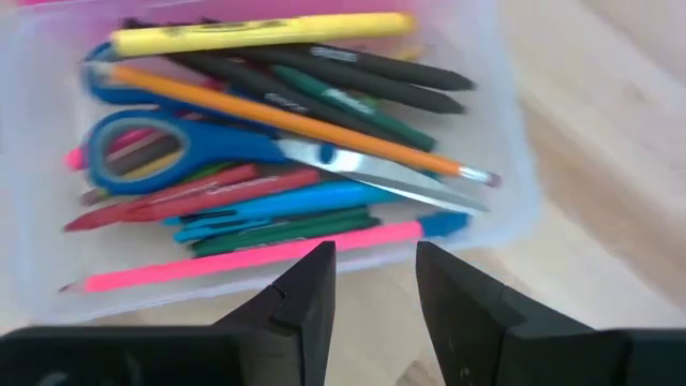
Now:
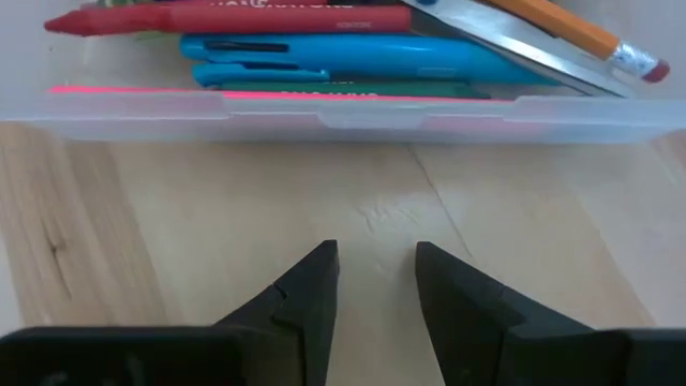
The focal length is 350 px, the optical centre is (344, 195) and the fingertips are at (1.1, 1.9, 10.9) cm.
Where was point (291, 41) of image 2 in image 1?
[239, 206]
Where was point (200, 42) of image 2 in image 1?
[176, 218]
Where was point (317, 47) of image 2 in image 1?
[258, 206]
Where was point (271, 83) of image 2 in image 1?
[231, 234]
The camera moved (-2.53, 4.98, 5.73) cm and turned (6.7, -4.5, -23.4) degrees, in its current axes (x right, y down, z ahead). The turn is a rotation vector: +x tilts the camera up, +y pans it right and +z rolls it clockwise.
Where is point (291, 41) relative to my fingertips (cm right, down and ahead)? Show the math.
In image 1: (239, 206)
Lens distortion: small
Without the rotation = (239, 206) rotated by (-6.7, 4.5, 23.4) degrees = (263, 209)
Disparity in y = 209 − 41 = 168 px
Pixels from centre = 209 − 195 = 14 px
Depth = (focal length × move down − pixels from centre × move ahead) ÷ disparity = (350 × 4.98 − 14 × 5.73) ÷ 168 = (1743 − 80.22) ÷ 168 = 1662.78 ÷ 168 = 9.9 cm
Right of the camera = (x − centre x) × depth ÷ focal length = (291 − 344) × 9.9 ÷ 350 = -1.5 cm
Down from the camera = (y − centre y) × depth ÷ focal length = (41 − 195) × 9.9 ÷ 350 = -4.4 cm
From the fingertips = (right, down, depth) − fingertips = (-1.5, -4.4, 9.9) − (1.1, 1.9, 10.9) = (-2.6, -6.3, -1.0) cm
Between the fingers? no
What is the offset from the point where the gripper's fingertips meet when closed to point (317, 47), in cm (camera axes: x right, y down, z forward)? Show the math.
In image 1: (258, 206)
Lens distortion: small
Without the rotation = (258, 206) rotated by (-6.7, 4.5, 23.4) degrees = (280, 216)
Disparity in y = 216 − 47 = 169 px
Pixels from centre = 216 − 195 = 21 px
Depth = (focal length × move down − pixels from centre × move ahead) ÷ disparity = (350 × 4.98 − 21 × 5.73) ÷ 169 = (1743 − 120.33) ÷ 169 = 1622.67 ÷ 169 = 9.6 cm
Right of the camera = (x − centre x) × depth ÷ focal length = (317 − 344) × 9.6 ÷ 350 = -0.7 cm
Down from the camera = (y − centre y) × depth ÷ focal length = (47 − 195) × 9.6 ÷ 350 = -4.1 cm
From the fingertips = (right, down, depth) − fingertips = (-0.7, -4.1, 9.6) − (1.1, 1.9, 10.9) = (-1.8, -6.0, -1.3) cm
Between the fingers? no
